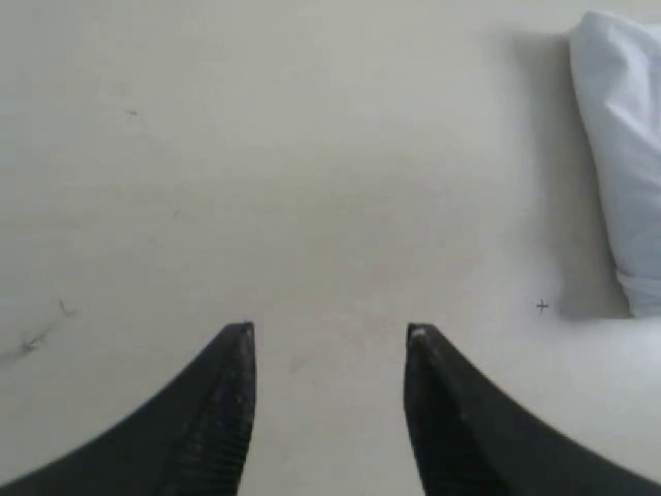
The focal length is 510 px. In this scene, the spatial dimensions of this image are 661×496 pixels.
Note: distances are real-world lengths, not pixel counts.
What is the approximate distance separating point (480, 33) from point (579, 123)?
3.81 inches

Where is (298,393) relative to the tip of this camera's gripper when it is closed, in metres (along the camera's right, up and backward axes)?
(-0.018, -0.058, -0.153)

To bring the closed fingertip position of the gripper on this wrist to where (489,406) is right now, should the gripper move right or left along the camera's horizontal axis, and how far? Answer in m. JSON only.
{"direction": "right", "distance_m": 0.024}

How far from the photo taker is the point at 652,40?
13.90 inches

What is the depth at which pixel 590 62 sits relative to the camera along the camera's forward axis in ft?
1.174

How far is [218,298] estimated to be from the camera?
10.82 inches

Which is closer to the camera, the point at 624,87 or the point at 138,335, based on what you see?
the point at 138,335

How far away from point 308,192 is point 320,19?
12.0 centimetres

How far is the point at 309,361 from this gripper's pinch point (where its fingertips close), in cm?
16.4

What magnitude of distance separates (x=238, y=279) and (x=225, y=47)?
0.142m

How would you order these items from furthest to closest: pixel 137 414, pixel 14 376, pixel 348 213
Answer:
pixel 348 213 → pixel 14 376 → pixel 137 414

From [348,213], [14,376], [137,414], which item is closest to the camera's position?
[137,414]

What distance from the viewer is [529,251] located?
33.4 centimetres

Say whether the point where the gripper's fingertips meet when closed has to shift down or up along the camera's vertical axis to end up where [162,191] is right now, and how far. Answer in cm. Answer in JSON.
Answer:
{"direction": "up", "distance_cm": 5.0}

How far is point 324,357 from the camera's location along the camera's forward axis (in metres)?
0.280

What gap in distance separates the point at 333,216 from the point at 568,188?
0.172m

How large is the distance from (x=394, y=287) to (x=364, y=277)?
0.065 feet

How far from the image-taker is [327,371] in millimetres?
279

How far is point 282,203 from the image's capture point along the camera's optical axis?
0.968 ft

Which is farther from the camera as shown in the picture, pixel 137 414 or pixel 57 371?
pixel 57 371

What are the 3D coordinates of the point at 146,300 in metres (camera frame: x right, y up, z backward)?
(-0.094, -0.039, -0.264)

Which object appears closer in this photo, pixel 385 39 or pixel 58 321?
pixel 58 321

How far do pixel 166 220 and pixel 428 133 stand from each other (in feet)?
0.566

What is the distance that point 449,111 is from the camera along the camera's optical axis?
34.1 centimetres

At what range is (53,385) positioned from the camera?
24.4cm

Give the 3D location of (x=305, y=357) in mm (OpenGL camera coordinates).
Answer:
(-13, -72, -277)

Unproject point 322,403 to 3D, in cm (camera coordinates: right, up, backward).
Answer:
(-0.3, -9.6, -27.6)
